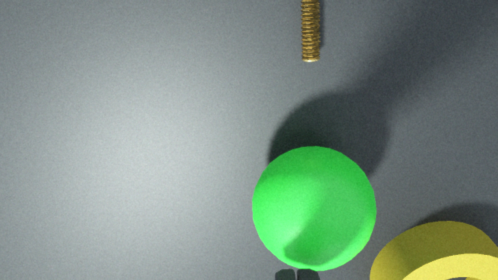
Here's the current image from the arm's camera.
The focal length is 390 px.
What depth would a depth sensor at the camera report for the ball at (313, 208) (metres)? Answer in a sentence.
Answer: It's about 0.110 m away.
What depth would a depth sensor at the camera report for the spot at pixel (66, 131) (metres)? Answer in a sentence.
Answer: It's about 0.139 m away.
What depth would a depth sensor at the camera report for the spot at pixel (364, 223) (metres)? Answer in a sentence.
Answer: It's about 0.114 m away.
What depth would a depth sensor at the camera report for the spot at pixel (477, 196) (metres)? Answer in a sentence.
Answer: It's about 0.152 m away.
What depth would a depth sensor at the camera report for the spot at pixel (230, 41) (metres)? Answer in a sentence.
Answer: It's about 0.126 m away.
